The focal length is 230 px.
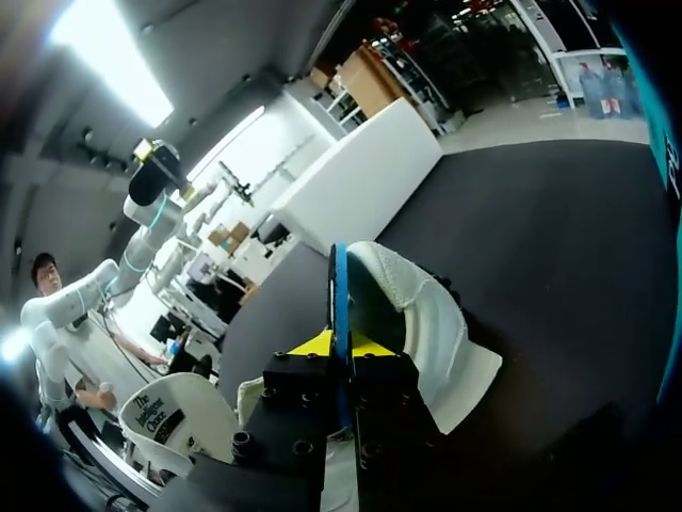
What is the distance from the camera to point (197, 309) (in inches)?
68.38

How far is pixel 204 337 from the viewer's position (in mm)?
2082

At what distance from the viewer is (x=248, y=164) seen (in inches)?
163.73

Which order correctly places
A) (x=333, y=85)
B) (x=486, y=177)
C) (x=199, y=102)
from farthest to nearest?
(x=333, y=85) > (x=199, y=102) > (x=486, y=177)

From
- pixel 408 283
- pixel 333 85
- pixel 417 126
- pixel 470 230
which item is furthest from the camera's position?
pixel 333 85

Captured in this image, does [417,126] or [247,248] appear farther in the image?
[247,248]

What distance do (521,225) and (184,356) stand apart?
7.024 ft

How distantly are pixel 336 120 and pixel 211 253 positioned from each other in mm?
3797

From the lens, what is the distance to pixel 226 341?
56.4 cm

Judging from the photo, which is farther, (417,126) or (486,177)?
(417,126)

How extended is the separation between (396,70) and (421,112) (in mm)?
726

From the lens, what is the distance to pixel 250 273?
11.683ft

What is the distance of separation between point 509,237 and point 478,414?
0.521ft

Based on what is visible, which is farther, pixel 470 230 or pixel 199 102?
pixel 199 102

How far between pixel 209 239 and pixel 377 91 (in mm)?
3768

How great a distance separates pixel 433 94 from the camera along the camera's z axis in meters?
2.466

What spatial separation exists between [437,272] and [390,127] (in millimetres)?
259

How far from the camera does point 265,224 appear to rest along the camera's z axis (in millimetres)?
2119

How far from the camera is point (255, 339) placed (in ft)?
1.392

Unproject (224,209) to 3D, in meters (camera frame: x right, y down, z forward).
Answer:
(-2.262, -0.804, 3.845)

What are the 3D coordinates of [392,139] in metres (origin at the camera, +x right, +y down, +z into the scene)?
(0.084, -0.189, 0.340)

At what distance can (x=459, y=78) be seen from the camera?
2.731m

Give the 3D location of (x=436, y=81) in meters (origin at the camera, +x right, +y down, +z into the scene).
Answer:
(1.370, -2.491, 2.404)
